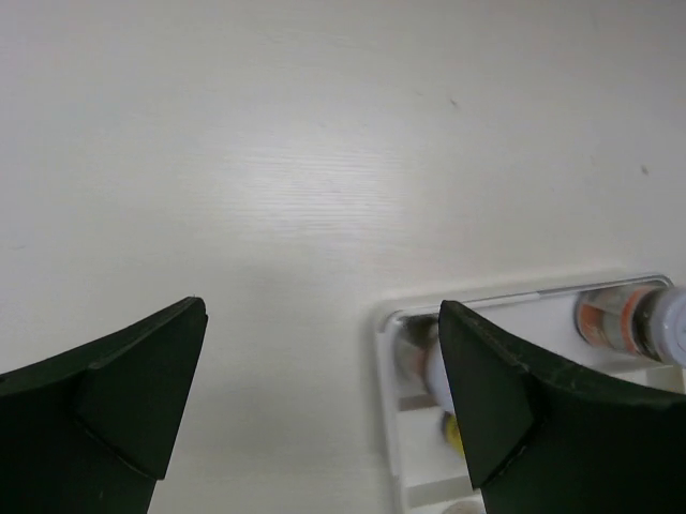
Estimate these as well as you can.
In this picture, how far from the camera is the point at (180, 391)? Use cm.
12.9 cm
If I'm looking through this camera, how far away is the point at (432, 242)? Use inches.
14.8 in
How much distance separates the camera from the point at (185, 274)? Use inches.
13.8 in
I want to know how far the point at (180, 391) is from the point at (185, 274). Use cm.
23.8 cm
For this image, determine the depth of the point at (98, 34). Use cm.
34.1 cm
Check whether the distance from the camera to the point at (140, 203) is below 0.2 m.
no
